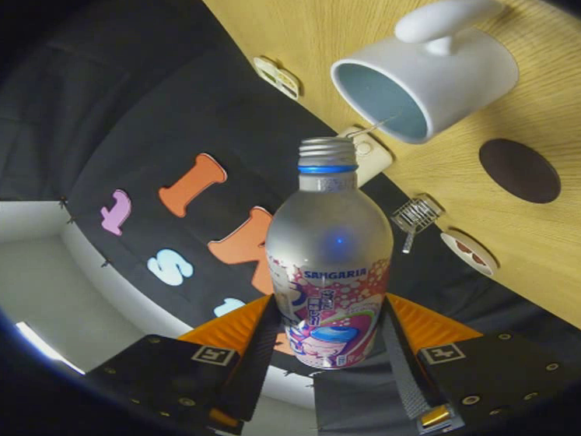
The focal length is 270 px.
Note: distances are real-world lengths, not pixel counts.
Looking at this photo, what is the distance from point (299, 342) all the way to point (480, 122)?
0.24m

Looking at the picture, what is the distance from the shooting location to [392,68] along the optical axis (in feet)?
0.28

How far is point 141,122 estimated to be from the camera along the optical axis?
32.40 inches

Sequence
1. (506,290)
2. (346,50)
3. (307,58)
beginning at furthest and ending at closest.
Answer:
(506,290)
(307,58)
(346,50)

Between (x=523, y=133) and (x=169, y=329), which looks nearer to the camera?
(x=523, y=133)

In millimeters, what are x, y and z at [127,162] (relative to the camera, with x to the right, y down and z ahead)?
(-659, -275, 886)

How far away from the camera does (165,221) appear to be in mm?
905

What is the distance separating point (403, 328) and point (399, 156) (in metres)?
0.40

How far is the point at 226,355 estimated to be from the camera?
78 mm

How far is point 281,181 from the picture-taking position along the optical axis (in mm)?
785

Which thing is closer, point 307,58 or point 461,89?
point 461,89

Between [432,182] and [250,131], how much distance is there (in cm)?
58.3

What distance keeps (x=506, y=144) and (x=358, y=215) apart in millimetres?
166

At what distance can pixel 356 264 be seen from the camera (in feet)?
0.34

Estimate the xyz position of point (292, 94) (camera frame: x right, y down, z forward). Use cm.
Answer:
(-0.4, -35.3, 53.0)

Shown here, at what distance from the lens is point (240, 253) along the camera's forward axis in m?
0.85

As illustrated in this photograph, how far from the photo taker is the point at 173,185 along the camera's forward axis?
863mm
